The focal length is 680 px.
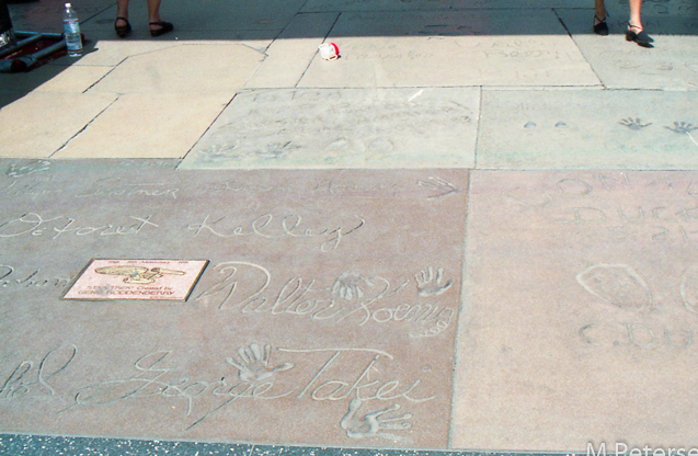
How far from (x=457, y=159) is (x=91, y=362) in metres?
2.26

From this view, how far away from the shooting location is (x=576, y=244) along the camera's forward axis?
3071mm

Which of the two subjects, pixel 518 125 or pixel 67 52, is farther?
pixel 67 52

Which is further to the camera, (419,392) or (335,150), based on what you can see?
(335,150)

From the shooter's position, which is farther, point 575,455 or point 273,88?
point 273,88

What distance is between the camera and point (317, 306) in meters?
2.82

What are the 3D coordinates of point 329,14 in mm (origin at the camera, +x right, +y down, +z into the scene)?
(-197, -2130, 6809)

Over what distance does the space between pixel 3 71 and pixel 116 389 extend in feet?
14.2

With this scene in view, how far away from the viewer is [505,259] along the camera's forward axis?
9.94 ft

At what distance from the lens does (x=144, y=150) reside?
4255 millimetres

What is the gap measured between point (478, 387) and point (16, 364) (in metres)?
1.72

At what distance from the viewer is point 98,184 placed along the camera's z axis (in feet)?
12.7

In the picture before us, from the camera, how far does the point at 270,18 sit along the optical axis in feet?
22.5

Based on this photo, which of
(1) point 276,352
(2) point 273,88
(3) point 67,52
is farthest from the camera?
(3) point 67,52

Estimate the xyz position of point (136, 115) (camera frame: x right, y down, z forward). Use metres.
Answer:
(-1.50, -0.79, 4.79)

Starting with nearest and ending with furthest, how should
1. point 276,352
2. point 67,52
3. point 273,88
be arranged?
point 276,352 → point 273,88 → point 67,52

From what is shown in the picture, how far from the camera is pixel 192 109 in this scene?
4.84m

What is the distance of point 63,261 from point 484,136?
8.15ft

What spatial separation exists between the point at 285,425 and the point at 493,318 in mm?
934

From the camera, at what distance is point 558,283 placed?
285 centimetres

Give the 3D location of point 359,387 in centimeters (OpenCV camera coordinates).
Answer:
(4, 56, 240)

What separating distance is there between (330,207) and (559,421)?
1667mm

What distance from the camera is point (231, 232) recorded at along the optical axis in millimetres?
3344
